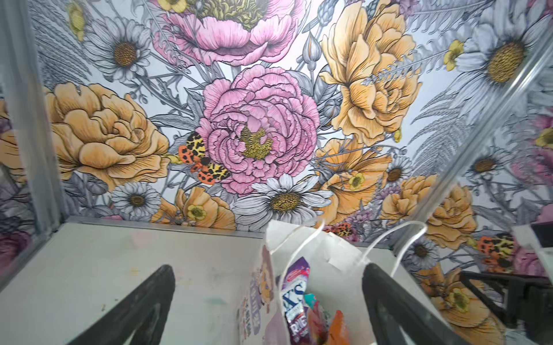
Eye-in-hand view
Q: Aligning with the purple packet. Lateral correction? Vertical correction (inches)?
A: right: 1.5, then down: 7.3
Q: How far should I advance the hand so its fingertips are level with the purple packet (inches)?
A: 4.7
